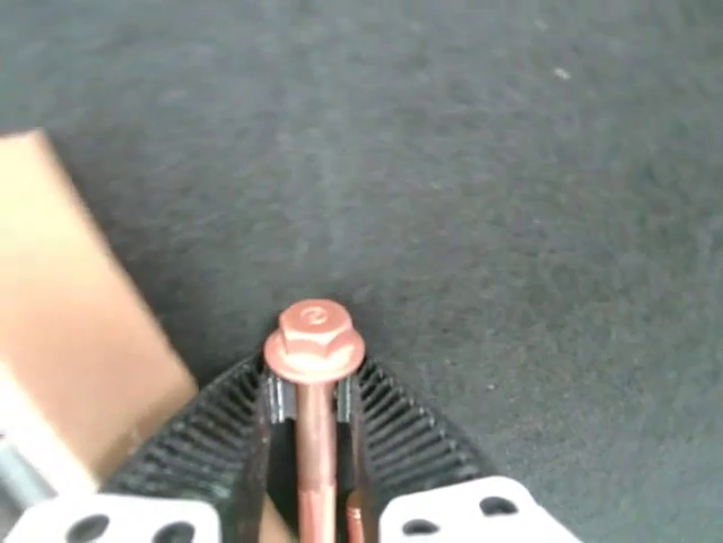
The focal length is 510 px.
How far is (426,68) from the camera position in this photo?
99 millimetres

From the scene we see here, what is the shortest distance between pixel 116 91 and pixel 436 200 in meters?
0.068

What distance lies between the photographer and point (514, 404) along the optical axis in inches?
5.29

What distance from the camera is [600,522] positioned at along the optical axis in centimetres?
15.1

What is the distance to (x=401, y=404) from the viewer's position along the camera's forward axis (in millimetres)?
98

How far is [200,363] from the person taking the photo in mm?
130

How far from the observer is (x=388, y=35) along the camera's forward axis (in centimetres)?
9.7

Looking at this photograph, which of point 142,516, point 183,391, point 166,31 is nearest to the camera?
point 142,516

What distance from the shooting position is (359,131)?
0.105m

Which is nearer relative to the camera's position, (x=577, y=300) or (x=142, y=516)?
(x=142, y=516)

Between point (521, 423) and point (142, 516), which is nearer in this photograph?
point (142, 516)

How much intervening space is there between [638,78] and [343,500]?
12.0cm

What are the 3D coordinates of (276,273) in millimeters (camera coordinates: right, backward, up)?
(-17, -119, -2)

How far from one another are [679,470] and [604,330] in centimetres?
5.5

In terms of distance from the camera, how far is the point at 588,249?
0.377ft

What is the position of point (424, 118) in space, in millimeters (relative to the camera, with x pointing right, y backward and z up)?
(15, -103, 29)

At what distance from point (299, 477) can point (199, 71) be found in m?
0.096

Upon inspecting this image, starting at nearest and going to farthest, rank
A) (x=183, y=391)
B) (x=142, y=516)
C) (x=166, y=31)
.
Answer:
(x=142, y=516), (x=166, y=31), (x=183, y=391)

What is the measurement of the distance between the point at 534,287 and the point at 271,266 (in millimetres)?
61

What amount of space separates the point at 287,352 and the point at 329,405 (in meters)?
0.018

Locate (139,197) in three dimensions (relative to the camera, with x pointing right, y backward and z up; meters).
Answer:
(-0.045, -0.111, 0.015)

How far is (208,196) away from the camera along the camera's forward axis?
111 mm

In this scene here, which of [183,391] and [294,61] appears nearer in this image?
[294,61]
